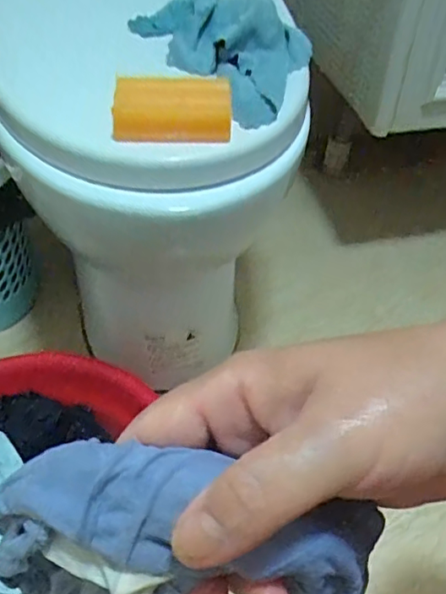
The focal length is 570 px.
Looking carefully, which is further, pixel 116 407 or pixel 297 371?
pixel 116 407

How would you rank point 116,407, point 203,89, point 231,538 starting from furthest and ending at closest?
point 116,407, point 203,89, point 231,538

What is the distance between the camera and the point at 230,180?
0.533m

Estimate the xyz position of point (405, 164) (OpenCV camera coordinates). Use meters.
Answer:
(0.389, -0.274, 1.290)

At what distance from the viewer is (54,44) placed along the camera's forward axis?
0.742 m

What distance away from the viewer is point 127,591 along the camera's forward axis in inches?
6.66

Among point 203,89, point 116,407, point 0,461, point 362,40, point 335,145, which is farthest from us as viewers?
point 335,145

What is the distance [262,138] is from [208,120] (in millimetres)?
58

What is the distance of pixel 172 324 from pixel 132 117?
325 mm

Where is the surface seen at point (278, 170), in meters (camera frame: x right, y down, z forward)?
(0.052, -0.115, 0.565)

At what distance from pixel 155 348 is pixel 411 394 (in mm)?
638

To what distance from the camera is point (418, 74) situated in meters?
0.900

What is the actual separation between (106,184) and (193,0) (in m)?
0.286

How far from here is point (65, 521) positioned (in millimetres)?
171

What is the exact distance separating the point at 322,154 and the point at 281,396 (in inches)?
46.76

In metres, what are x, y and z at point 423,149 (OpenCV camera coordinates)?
(0.410, -0.293, 1.243)

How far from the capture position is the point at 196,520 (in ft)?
0.531

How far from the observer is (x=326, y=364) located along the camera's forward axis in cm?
17.8

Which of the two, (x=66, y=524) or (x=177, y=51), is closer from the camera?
(x=66, y=524)

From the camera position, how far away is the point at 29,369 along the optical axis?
0.703 metres

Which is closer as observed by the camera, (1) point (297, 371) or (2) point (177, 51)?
(1) point (297, 371)

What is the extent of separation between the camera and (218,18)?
65.1 cm
